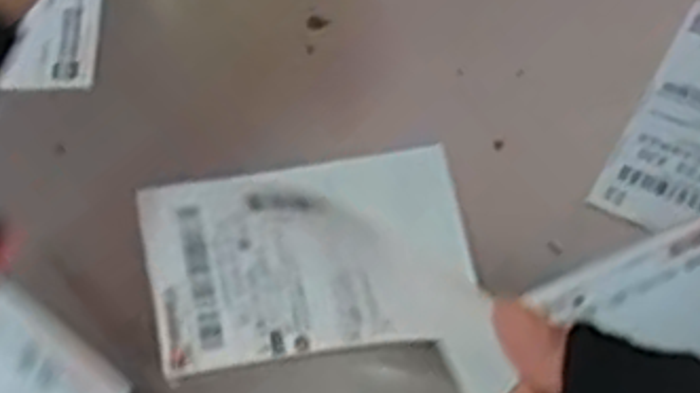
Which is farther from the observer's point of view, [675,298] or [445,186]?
[445,186]

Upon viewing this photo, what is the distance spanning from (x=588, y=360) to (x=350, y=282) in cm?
18.6

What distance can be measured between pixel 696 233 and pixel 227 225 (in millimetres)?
216

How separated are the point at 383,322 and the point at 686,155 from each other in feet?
0.52

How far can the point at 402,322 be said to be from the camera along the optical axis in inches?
19.35

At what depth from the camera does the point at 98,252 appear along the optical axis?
538 millimetres

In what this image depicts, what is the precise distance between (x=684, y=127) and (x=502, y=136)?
0.263ft

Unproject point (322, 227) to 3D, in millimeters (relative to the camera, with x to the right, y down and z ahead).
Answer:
(-11, 12, 480)

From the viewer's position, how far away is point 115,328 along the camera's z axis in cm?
52.5

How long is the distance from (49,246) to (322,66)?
155 mm

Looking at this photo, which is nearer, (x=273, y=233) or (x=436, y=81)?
(x=273, y=233)

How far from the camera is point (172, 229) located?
1.642 ft

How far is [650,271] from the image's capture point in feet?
1.09

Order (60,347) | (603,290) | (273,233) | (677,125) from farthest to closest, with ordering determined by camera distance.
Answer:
(677,125), (273,233), (60,347), (603,290)

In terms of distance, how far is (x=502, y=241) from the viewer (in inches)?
21.06

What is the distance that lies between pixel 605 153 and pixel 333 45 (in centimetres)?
14.0

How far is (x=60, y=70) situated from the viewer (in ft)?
1.95

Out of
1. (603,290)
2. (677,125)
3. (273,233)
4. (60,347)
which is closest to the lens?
(603,290)

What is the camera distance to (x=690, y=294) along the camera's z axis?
33.5 centimetres

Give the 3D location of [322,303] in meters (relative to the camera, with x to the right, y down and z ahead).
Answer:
(-0.011, 0.042, 0.498)

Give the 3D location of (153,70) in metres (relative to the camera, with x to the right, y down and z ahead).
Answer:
(-0.095, -0.061, 0.600)

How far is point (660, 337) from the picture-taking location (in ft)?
1.09

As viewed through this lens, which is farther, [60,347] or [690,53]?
[690,53]
